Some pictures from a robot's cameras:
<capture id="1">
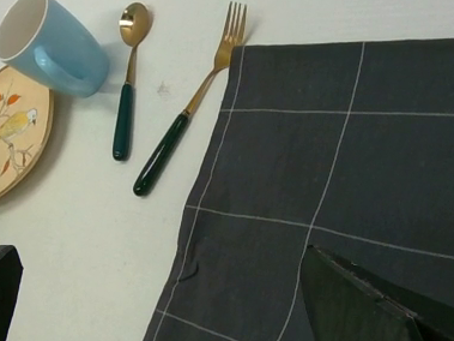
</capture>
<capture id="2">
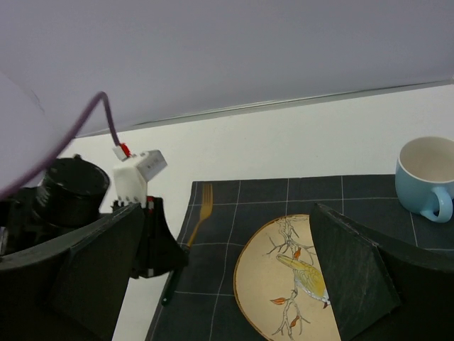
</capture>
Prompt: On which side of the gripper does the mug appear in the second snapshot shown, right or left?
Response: right

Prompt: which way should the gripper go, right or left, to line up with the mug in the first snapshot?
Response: left

